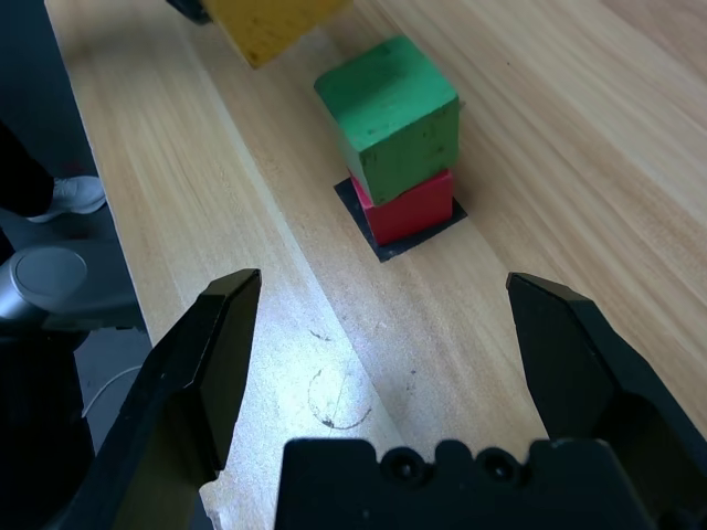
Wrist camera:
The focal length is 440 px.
From the camera, how far is the flat black square marker at (381, 244)? [cm] A rough figure will do. Answer in a sentence.
Answer: The image puts the flat black square marker at (381, 244) at a depth of 22 cm.
closest to cam between the green block at (393, 110) and the surface at (41, 75)? Answer in a sentence.
Answer: When the green block at (393, 110) and the surface at (41, 75) are compared by distance to the camera, the closer is the green block at (393, 110).
Please tell me whether the yellow block at (271, 22) or the red block at (412, 207) is farther from the camera. Answer in a sentence.
Answer: Between the yellow block at (271, 22) and the red block at (412, 207), the object deeper in the scene is the red block.
distance camera the surface at (460, 240)
[cm] A rough figure will do. Answer in a sentence.
Answer: The surface at (460, 240) has a depth from the camera of 21 cm.
please estimate depth for the surface at (162, 484)
[cm] A rough figure will do. Answer in a sentence.
Answer: The surface at (162, 484) lies at roughly 7 cm from the camera.
Guess how far the surface at (682, 170) is from the lens. [cm] A rough figure will do. Answer in a sentence.
Answer: Relative to the camera, the surface at (682, 170) sits at a depth of 20 cm.
What's the range from the camera to the surface at (435, 297)? [cm] A rough figure will do. Answer in a sentence.
Answer: From the lens, the surface at (435, 297) is about 20 cm away.
Measure how far the red block at (412, 207) and the yellow block at (271, 22) are from each other. [cm] A rough figure will do. Answer in a sentence.
Answer: distance from the red block at (412, 207) to the yellow block at (271, 22) is roughly 10 cm
